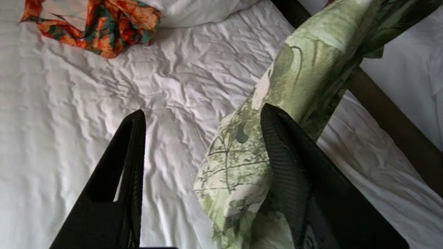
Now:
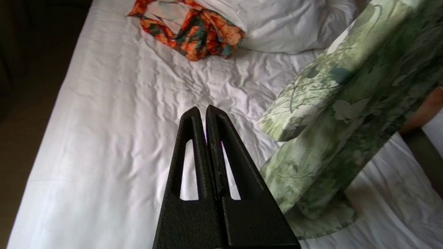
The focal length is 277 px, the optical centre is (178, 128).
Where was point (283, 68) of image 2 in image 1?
[212, 40]
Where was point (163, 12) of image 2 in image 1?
[61, 8]
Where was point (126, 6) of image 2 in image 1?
[15, 10]
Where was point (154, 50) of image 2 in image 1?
[63, 56]
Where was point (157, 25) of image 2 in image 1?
[58, 25]
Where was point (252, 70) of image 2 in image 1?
[180, 51]
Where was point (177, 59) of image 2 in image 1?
[93, 60]
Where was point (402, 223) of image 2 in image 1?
[363, 176]
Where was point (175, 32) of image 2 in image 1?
[82, 29]
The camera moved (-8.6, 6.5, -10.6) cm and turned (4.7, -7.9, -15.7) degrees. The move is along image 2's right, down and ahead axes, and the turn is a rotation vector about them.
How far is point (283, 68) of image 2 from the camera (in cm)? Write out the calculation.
Match in image 1: (212, 40)
Lens distortion: small
Without the rotation = (212, 40) rotated by (-4.7, 7.9, 15.7) degrees = (270, 80)
Shift in x = 270 - 283 = -13 px
Pixels from centre = 270 - 178 = 92 px
Depth = (focal length · move right - pixels from centre · move ahead) / shift = (277 · (-8.6) - 92 · (-10.6)) / (-13) = (-2382.2 - (-975.2)) / (-13) = -1407 / (-13) = 108.2 cm
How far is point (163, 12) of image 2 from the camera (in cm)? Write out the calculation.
Match in image 1: (61, 8)
Lens distortion: small
Without the rotation = (61, 8) rotated by (-4.7, 7.9, 15.7) degrees = (137, 18)
Shift in x = 137 - 163 = -26 px
Pixels from centre = 137 - 178 = -41 px
Depth = (focal length · move right - pixels from centre · move ahead) / shift = (277 · (-8.6) - (-41) · (-10.6)) / (-26) = (-2382.2 - 434.6) / (-26) = -2816.8 / (-26) = 108.3 cm
